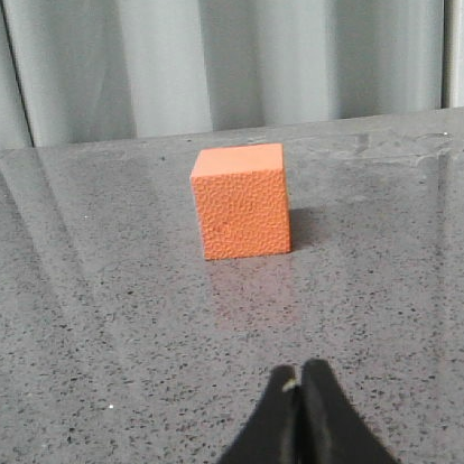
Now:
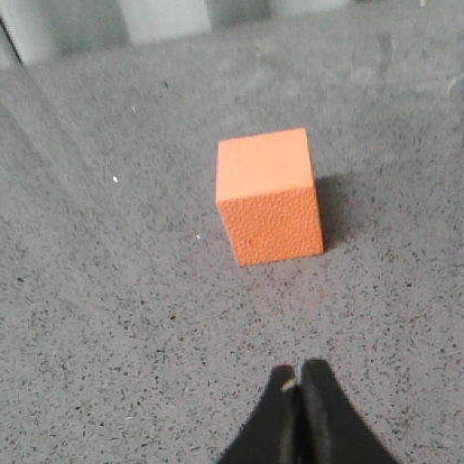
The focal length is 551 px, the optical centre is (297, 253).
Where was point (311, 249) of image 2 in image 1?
[277, 245]
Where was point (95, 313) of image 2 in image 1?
[52, 289]
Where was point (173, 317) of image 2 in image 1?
[130, 292]
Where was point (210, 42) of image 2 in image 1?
[208, 137]
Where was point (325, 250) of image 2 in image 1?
[292, 249]
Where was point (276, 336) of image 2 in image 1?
[233, 304]
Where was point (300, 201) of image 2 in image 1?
[270, 184]
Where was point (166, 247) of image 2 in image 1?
[136, 249]
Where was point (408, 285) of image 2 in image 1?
[370, 271]
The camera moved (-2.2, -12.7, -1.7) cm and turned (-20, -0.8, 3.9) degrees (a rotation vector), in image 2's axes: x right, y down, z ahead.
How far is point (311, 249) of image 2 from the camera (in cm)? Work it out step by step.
Match in image 1: (277, 245)
Lens distortion: small
Without the rotation = (277, 245) rotated by (20, 0.8, -3.9) degrees = (276, 45)
Shift in y = 45 − 249 = -204 px
Pixels from centre = 45 − 253 = -208 px
Depth = (focal length × move down − pixels from centre × move ahead) / shift = (551 × (-12.7) − (-208) × (-1.7)) / (-204) = (-6997.7 − 353.6) / (-204) = -7351.3 / (-204) = 36.0 cm
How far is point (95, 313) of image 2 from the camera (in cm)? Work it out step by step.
Match in image 1: (52, 289)
Lens distortion: small
Without the rotation = (52, 289) rotated by (20, 0.8, -3.9) degrees = (49, 110)
Shift in y = 110 − 313 = -203 px
Pixels from centre = 110 − 253 = -143 px
Depth = (focal length × move down − pixels from centre × move ahead) / shift = (551 × (-12.7) − (-143) × (-1.7)) / (-203) = (-6997.7 − 243.1) / (-203) = -7240.8 / (-203) = 35.7 cm
